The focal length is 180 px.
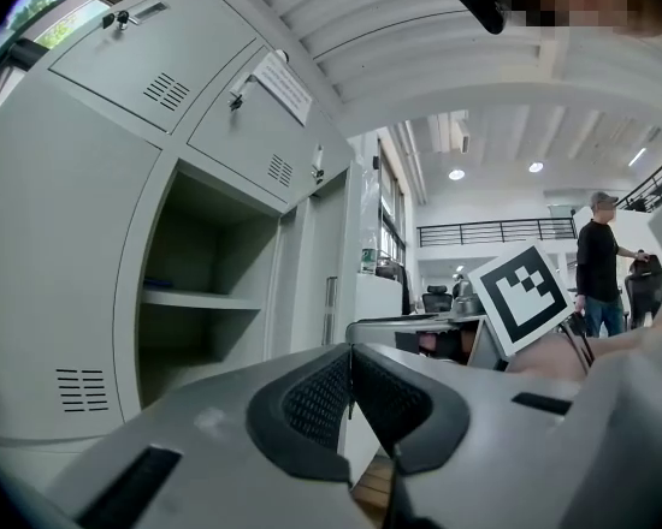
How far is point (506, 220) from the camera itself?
4.19m

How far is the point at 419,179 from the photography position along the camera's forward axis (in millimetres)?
5068

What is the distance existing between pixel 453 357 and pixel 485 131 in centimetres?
564.0

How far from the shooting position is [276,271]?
39.3 centimetres

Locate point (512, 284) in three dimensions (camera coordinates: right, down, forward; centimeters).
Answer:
(12.2, 1.5, 9.0)

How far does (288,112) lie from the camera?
15.93 inches

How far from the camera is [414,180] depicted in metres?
5.17

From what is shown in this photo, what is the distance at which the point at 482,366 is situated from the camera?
0.09 metres

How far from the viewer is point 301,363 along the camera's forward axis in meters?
0.08

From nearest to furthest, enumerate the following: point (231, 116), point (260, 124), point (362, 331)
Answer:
1. point (362, 331)
2. point (231, 116)
3. point (260, 124)

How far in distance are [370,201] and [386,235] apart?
10.107ft

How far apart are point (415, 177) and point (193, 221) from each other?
607.1cm

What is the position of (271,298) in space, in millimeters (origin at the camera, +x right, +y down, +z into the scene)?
(-130, 75, 387)

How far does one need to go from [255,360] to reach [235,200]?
37.6 centimetres

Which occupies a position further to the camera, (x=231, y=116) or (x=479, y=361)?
(x=231, y=116)

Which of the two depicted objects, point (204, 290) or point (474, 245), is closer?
point (204, 290)

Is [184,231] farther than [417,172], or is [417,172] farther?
[417,172]

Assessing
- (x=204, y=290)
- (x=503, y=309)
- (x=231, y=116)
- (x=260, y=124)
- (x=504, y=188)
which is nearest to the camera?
(x=503, y=309)

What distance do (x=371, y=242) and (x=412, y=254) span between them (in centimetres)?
503.7

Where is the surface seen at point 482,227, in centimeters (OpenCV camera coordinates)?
(479.8, -114.0, 464.0)

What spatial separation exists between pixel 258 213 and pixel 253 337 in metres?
0.31

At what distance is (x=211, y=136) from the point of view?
0.833 ft

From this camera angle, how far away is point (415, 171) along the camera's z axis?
15.631 feet
